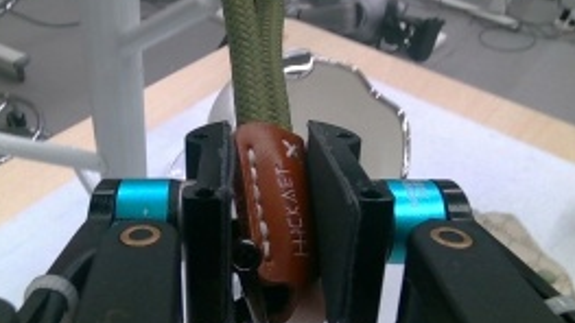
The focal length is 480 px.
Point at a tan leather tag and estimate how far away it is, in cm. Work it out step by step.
Position in the image: (274, 204)
Edges: (265, 123), (286, 318)
Size in the image = √((286 − 265)² + (318 − 123)²) = 196 px
Actual size ≈ 3.8 cm
Depth = focal length × actual size ÷ size in the image = 480 × 3.8 ÷ 196 = 9.3 cm
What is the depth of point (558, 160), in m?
0.45
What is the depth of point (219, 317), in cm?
8.0
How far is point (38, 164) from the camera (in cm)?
40.0
